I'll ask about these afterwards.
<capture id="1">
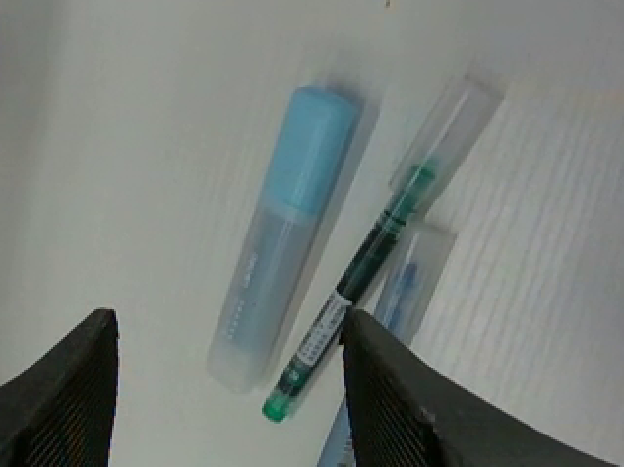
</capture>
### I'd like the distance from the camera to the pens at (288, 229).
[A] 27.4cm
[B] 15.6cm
[A]

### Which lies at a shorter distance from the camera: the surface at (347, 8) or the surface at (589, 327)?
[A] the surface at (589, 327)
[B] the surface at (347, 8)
[A]

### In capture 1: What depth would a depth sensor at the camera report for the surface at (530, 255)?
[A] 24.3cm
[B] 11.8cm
[A]

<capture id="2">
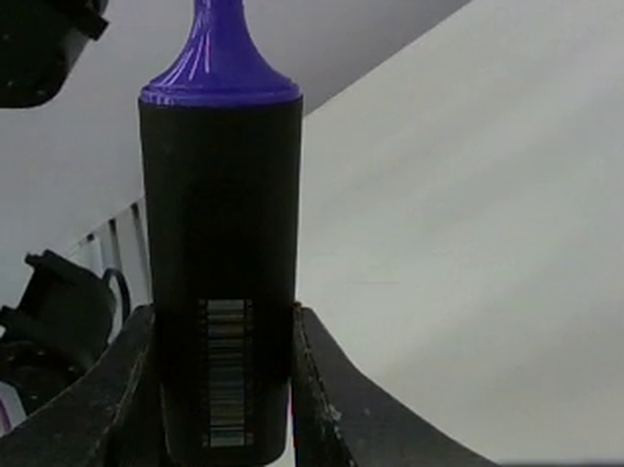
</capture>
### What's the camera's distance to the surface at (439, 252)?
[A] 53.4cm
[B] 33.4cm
[A]

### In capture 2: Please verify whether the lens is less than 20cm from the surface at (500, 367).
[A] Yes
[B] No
[B]

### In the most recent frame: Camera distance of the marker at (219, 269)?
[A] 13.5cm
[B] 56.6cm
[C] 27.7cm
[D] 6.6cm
[A]

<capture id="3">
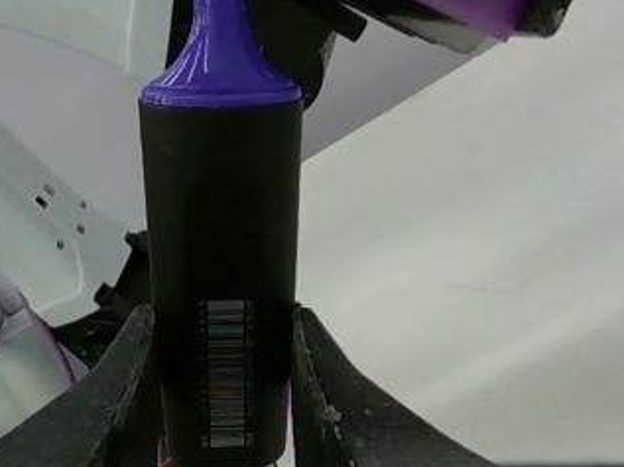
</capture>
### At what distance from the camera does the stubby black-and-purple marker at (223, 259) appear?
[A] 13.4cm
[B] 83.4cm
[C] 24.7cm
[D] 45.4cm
[A]

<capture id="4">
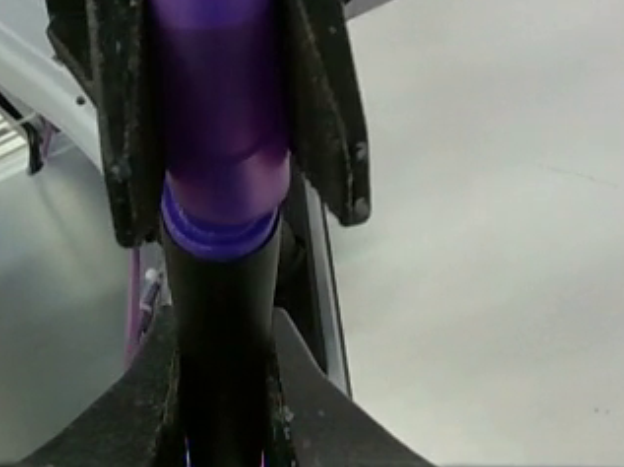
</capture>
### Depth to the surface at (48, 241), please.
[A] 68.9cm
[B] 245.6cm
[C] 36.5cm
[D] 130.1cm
[A]

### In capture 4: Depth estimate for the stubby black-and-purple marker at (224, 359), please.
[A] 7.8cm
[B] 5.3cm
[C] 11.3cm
[C]

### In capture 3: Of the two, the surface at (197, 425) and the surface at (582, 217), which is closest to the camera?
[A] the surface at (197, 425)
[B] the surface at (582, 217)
[A]

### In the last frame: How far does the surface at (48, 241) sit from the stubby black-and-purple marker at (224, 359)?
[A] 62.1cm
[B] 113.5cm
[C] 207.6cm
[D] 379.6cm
[A]

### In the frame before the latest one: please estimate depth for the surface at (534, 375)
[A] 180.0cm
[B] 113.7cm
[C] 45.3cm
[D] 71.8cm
[C]

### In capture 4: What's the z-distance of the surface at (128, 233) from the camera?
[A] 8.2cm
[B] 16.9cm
[A]

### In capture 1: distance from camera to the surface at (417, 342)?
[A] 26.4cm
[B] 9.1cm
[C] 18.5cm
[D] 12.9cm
[A]

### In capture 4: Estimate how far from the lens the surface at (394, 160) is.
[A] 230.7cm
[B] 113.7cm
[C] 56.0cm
[C]

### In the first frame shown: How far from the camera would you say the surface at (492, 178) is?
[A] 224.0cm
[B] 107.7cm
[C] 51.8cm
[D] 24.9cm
[D]

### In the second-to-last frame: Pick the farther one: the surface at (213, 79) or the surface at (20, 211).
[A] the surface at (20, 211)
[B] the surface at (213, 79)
[A]

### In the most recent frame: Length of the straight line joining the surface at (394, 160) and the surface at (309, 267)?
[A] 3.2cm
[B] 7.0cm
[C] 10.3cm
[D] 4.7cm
[C]

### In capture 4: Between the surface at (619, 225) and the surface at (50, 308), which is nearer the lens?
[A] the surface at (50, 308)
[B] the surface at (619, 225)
[B]

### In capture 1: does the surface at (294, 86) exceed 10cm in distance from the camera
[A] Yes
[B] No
[A]

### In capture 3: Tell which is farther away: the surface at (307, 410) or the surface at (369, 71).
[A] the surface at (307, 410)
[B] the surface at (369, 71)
[B]

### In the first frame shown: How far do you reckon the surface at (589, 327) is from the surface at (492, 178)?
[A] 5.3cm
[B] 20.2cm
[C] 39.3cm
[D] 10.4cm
[A]

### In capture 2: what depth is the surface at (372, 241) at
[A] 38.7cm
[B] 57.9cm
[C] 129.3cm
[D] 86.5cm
[B]

